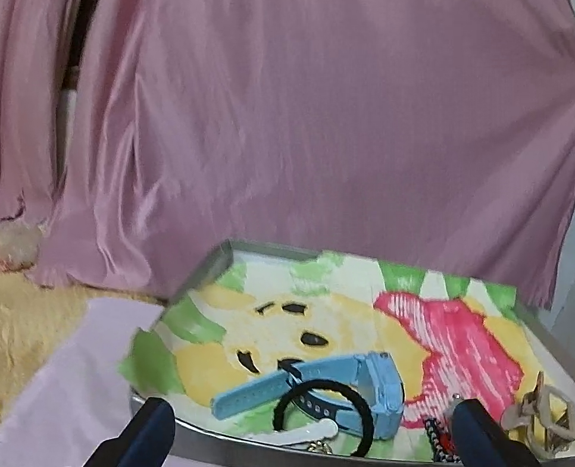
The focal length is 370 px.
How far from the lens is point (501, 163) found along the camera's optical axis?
0.937 metres

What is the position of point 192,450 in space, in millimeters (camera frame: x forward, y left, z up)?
(154, 49, -104)

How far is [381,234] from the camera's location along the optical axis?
99.3cm

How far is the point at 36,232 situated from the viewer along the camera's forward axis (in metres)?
0.976

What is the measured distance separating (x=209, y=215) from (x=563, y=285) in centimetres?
129.1

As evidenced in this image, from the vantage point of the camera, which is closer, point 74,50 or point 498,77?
point 498,77

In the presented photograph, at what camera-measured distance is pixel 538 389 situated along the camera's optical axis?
197mm

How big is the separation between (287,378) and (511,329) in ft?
0.910

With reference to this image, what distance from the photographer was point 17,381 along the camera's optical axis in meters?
0.459

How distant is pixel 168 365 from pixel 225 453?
7.1 cm

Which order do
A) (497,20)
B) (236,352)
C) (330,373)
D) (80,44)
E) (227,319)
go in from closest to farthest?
1. (330,373)
2. (236,352)
3. (227,319)
4. (497,20)
5. (80,44)

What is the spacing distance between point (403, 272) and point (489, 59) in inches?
34.21

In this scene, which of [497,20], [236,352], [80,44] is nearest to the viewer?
[236,352]

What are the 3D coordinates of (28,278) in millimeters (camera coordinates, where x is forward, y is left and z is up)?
(807, 702, -82)

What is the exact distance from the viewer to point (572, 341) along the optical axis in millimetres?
1049

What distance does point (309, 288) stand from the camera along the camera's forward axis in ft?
1.171

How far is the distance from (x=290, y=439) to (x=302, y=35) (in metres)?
0.955

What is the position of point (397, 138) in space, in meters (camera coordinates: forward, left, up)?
(0.938, -0.289, 0.265)

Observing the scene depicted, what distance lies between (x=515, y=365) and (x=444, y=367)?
0.091 m

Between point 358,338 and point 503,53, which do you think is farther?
point 503,53

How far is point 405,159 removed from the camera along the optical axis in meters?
0.950

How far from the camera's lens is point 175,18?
817 mm

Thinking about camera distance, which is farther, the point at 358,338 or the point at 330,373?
the point at 358,338
